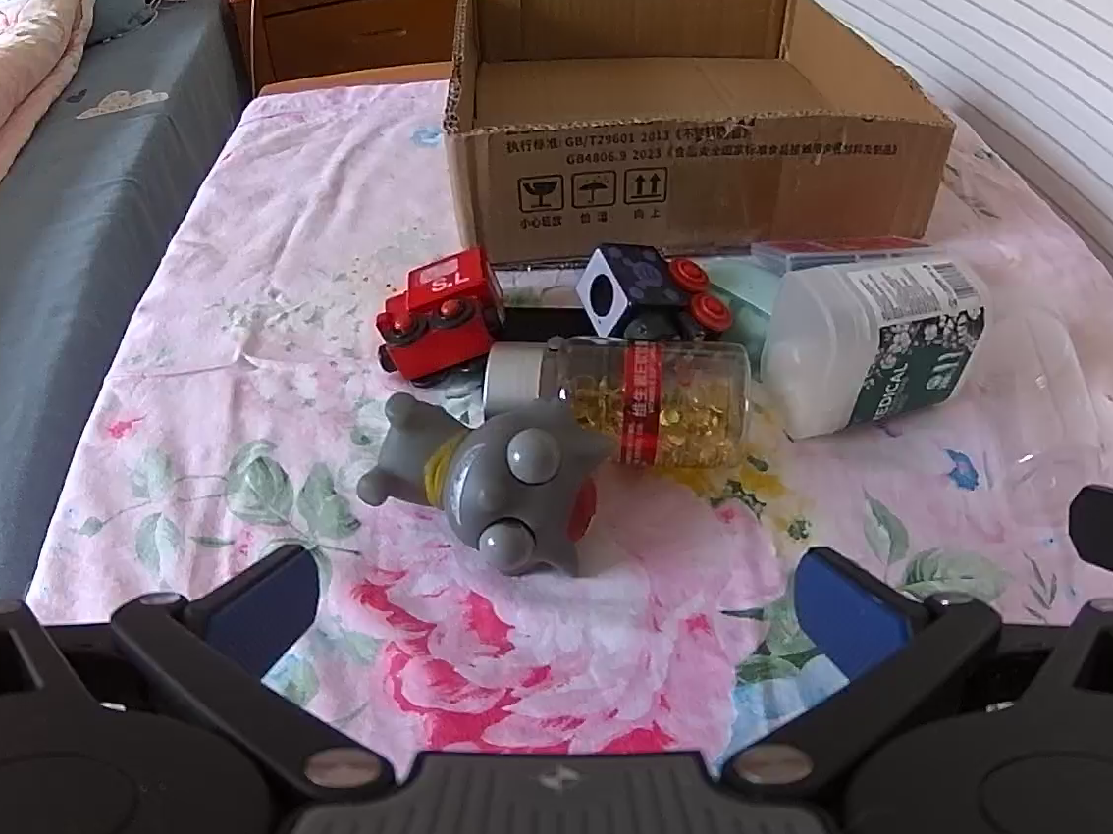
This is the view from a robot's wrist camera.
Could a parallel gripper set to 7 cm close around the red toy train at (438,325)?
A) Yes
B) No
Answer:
A
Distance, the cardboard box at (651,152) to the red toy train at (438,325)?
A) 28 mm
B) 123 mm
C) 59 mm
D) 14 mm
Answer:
B
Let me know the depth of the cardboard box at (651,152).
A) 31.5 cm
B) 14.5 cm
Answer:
A
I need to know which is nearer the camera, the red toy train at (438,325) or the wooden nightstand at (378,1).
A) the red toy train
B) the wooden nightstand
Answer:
A
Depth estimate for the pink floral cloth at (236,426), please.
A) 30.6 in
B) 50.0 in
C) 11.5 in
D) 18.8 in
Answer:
C
